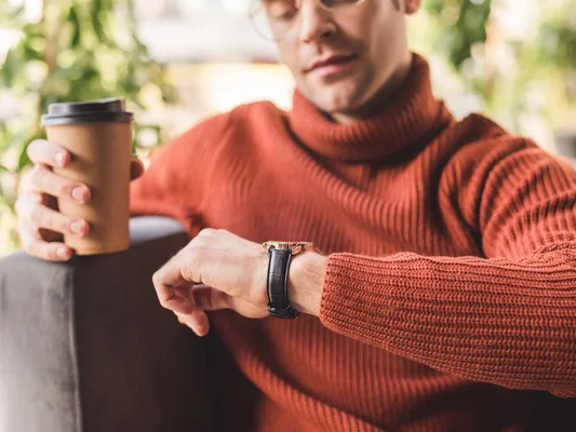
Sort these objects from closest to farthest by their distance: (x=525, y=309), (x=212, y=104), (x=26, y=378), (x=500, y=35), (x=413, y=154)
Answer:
(x=525, y=309) → (x=26, y=378) → (x=413, y=154) → (x=500, y=35) → (x=212, y=104)

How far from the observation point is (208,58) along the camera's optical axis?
3.81m

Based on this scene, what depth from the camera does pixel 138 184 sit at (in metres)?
1.17

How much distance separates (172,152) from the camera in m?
1.17

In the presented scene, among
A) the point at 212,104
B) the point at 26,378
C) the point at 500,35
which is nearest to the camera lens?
the point at 26,378

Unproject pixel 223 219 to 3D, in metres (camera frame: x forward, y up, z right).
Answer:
(1.08, -0.01, -0.11)

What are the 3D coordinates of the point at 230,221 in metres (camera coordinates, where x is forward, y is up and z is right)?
(1.07, -0.01, -0.10)

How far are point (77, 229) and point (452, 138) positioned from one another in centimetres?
60

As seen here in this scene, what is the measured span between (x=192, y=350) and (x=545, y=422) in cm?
60

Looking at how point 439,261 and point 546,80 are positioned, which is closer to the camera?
point 439,261

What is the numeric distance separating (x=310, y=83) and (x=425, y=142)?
22cm

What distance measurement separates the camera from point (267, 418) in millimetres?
1074

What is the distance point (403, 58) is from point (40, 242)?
2.20ft

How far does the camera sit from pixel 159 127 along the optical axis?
1.48 metres

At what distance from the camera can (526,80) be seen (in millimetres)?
2745

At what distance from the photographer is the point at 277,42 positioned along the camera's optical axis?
1.08 m

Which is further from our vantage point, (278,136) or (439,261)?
(278,136)

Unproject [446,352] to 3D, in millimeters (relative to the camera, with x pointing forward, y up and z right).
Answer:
(715, -155, 180)

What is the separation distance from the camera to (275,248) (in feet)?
2.50

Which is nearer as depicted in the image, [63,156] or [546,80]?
[63,156]

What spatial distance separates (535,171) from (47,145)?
682 millimetres

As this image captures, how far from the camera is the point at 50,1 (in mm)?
1364

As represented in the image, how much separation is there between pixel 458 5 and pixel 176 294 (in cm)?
161
